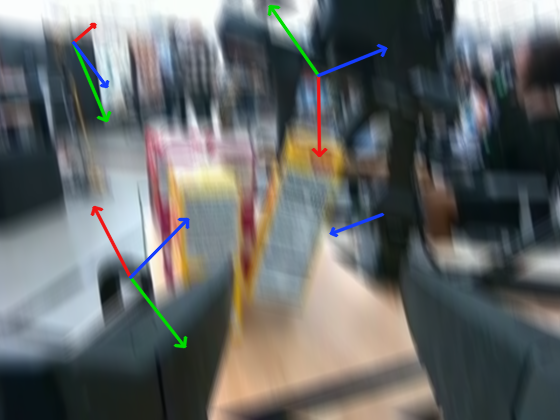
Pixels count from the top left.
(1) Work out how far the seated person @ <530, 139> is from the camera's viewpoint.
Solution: around 166.9 cm
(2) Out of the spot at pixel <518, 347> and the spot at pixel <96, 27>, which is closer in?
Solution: the spot at pixel <518, 347>
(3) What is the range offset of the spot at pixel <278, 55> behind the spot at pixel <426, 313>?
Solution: around 18.3 cm
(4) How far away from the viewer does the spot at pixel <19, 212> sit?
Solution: around 292.5 cm
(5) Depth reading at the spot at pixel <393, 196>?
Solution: around 60.0 cm
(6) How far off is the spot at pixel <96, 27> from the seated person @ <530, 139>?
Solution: around 448.8 cm
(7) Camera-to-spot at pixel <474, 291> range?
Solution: around 8.2 cm
